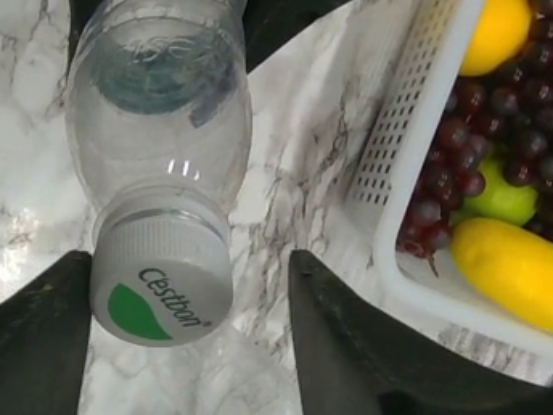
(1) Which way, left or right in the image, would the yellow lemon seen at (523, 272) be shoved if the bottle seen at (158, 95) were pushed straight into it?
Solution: Right
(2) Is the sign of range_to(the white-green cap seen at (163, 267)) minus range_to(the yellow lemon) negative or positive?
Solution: Negative
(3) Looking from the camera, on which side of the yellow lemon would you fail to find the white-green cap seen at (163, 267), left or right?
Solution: Right
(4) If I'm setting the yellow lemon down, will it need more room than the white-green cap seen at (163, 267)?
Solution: Yes
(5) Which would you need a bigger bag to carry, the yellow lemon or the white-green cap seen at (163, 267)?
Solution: The yellow lemon
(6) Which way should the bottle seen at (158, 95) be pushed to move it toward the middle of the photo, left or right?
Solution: Right
